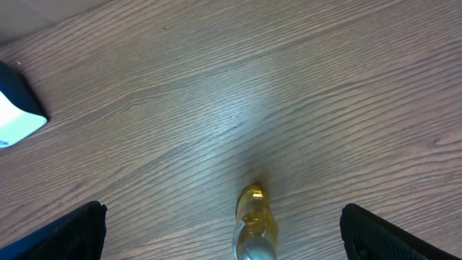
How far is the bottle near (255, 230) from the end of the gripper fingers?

It measures 12.0 cm.

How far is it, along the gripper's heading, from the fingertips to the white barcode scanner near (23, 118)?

23.2 cm from the fingertips.

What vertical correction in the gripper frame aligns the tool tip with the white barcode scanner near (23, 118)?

It's 5.3 cm down.

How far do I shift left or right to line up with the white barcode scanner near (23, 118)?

Looks like 29.4 cm left.

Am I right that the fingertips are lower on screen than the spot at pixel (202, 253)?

No.

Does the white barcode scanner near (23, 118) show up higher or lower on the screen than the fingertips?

In the picture, the white barcode scanner near (23, 118) appears higher than the fingertips.

